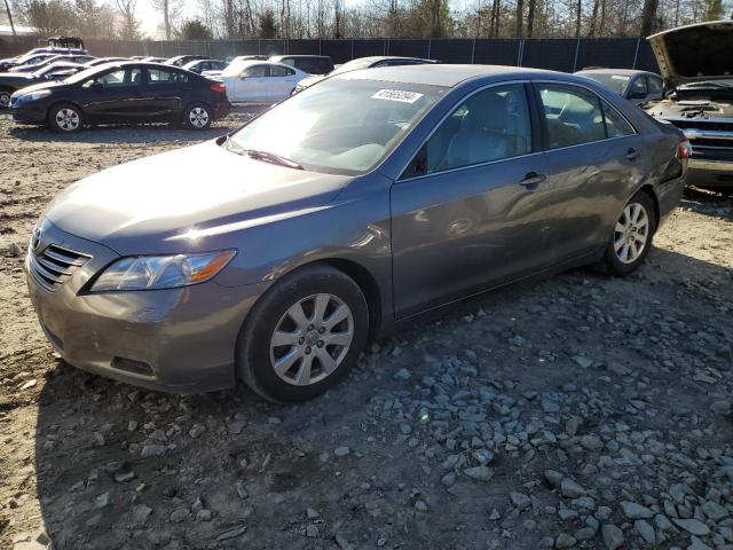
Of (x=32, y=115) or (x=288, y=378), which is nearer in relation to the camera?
(x=288, y=378)

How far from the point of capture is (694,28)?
698cm

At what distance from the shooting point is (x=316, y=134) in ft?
12.5

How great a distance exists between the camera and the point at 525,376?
3547 millimetres

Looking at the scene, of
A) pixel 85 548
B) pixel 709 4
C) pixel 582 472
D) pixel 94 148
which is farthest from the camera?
pixel 709 4

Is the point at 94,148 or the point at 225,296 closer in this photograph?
the point at 225,296

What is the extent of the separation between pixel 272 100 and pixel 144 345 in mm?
17638

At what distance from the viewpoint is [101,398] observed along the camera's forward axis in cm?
323

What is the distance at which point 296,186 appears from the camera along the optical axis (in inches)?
126

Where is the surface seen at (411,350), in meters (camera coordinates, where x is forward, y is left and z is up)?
(3.80, -0.28, -0.46)

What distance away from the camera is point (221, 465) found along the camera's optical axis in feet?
9.11

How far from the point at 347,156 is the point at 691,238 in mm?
4406

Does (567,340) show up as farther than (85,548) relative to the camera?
Yes

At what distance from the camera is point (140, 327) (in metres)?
2.68

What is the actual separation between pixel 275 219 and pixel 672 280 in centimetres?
373

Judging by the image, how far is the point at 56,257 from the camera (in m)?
2.96

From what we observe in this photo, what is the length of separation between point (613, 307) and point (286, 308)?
2702 millimetres

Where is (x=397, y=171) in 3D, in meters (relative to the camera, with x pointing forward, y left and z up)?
(3.36, -0.17, 0.56)

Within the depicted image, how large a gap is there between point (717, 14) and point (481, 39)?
1279 centimetres

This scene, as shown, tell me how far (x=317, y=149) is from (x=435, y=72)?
105cm

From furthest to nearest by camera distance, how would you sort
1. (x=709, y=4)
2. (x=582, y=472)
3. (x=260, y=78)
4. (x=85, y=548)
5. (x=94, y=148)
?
1. (x=709, y=4)
2. (x=260, y=78)
3. (x=94, y=148)
4. (x=582, y=472)
5. (x=85, y=548)

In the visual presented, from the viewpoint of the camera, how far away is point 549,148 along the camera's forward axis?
4.14m

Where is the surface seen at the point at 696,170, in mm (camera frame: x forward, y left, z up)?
(7293, -3912, 1241)
